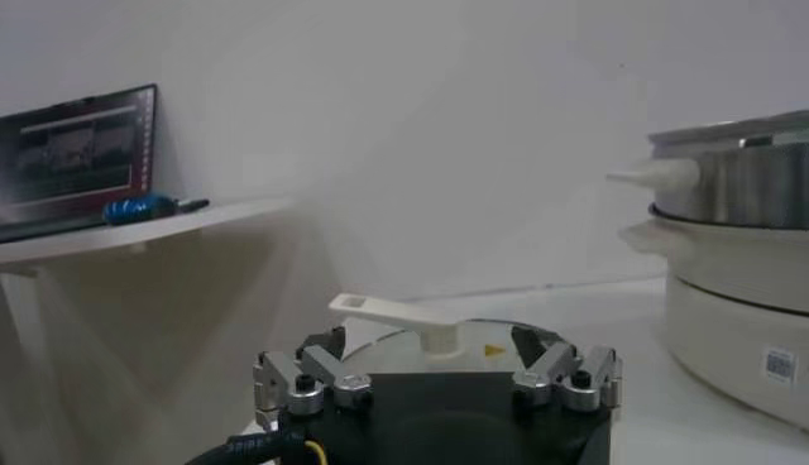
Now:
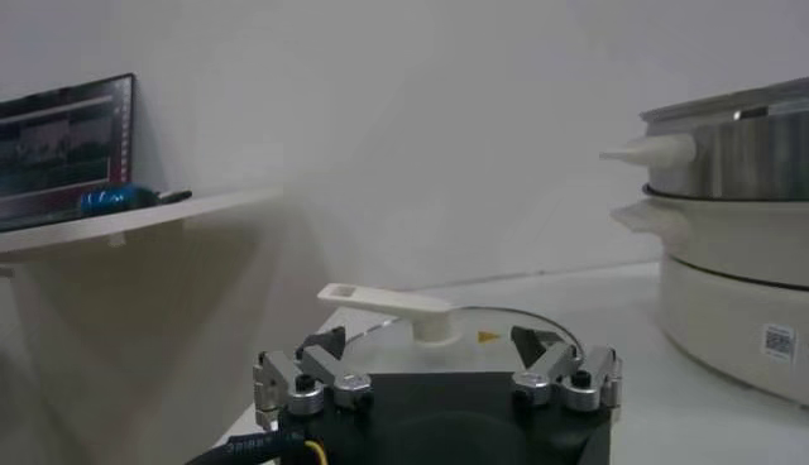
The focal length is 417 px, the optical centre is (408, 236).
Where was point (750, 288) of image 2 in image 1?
[752, 312]
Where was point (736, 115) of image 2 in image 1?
[741, 143]
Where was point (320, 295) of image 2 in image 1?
[331, 305]
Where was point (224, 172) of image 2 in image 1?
[240, 180]
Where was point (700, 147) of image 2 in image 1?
[705, 172]
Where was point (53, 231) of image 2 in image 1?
[81, 240]
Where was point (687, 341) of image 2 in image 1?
[690, 361]
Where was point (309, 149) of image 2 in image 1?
[322, 160]
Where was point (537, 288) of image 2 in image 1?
[545, 302]
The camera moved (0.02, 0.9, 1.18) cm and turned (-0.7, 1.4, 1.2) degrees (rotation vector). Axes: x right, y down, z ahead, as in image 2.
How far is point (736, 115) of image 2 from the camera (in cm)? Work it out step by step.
Match in image 1: (741, 143)
Lens distortion: small
With the camera's turn undone = (741, 143) rotated by (0.7, -1.4, -1.2) degrees = (724, 133)
Shift in y = 133 - 115 = 18 px
Pixels from centre = 133 - 236 = -103 px
Depth = (focal length * move down - pixels from centre * move ahead) / shift = (417 * 0.9 - (-103) * 1.18) / 18 = (375.3 - (-121.54)) / 18 = 496.84 / 18 = 27.6 cm
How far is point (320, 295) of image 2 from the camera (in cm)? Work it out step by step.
Match in image 1: (331, 305)
Lens distortion: small
With the camera's turn undone = (331, 305) rotated by (0.7, -1.4, -1.2) degrees = (322, 302)
Shift in y = 302 - 295 = 7 px, too small to triangulate
Depth: about 43.1 cm
